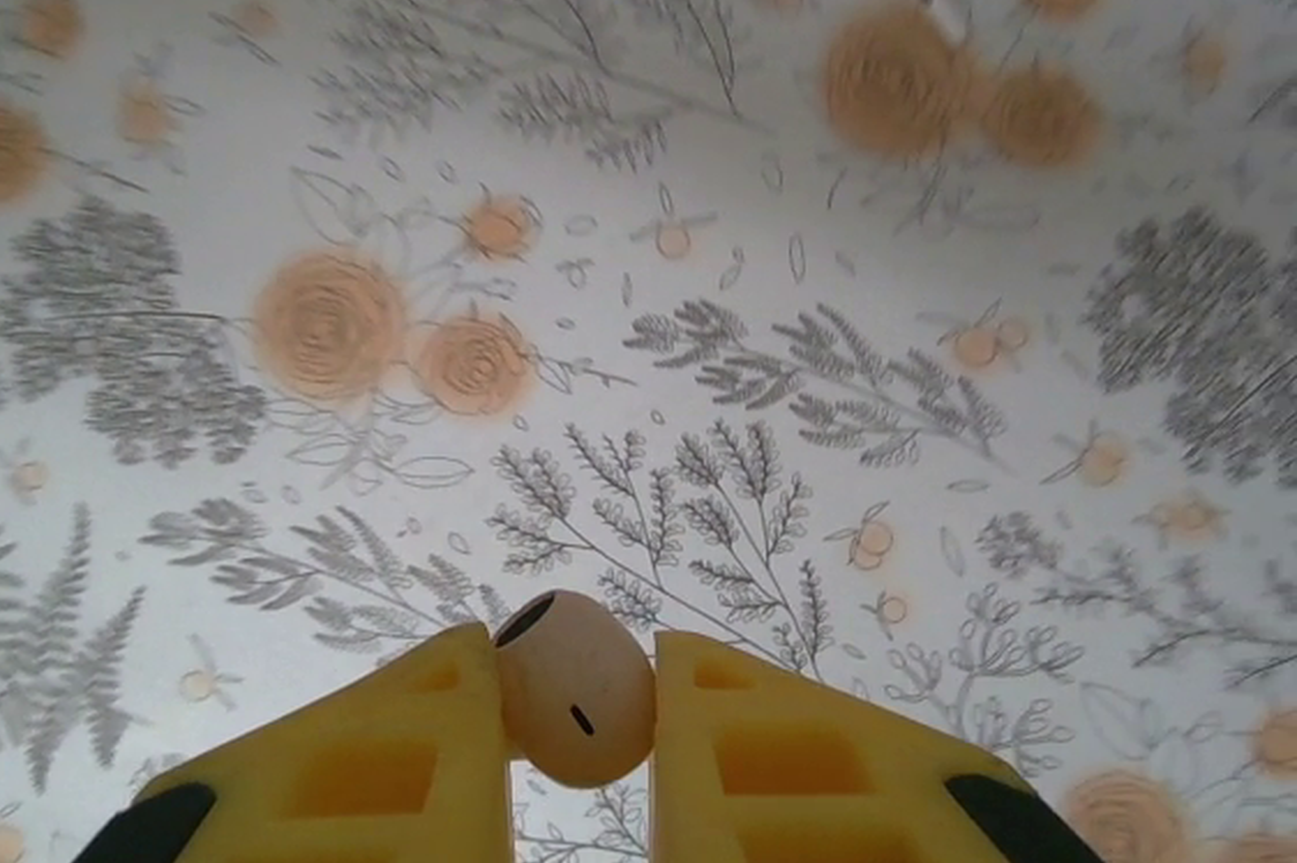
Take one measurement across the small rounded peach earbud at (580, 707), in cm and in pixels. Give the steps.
True span ≈ 1.8 cm
Edge pixels: (564, 591), (592, 788)
Apparent span = √((592 - 564)² + (788 - 591)²) = 199 px
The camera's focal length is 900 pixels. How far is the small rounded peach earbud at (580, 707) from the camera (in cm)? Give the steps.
Distance from the camera = focal length · true span / apparent span = 900 · 1.8 / 199 = 8.1 cm
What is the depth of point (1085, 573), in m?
0.249
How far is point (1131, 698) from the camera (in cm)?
24.8
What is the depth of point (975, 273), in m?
0.252
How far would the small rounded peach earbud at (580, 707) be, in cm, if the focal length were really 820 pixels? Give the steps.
Distance from the camera = focal length · true span / apparent span = 820 · 1.8 / 199 = 7.4 cm
